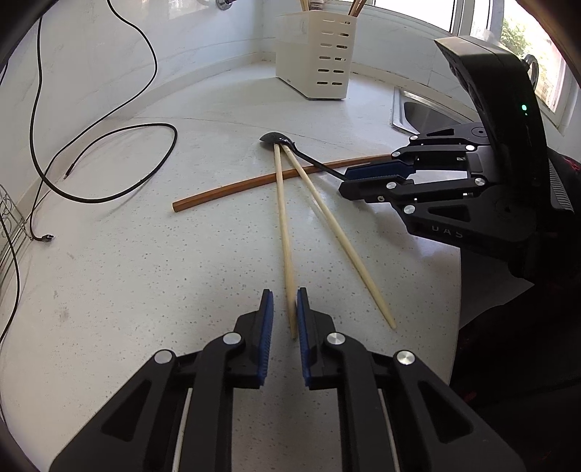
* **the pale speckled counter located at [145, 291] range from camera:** 0.130 meters
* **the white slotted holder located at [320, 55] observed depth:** 0.252 meters
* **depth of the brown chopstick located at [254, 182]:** 0.184 meters
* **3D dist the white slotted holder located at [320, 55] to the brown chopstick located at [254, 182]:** 0.262 meters
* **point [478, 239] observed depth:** 0.088 meters
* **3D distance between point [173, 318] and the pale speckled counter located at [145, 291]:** 0.032 meters
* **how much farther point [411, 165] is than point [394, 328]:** 0.023 meters
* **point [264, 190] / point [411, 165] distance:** 0.123 meters
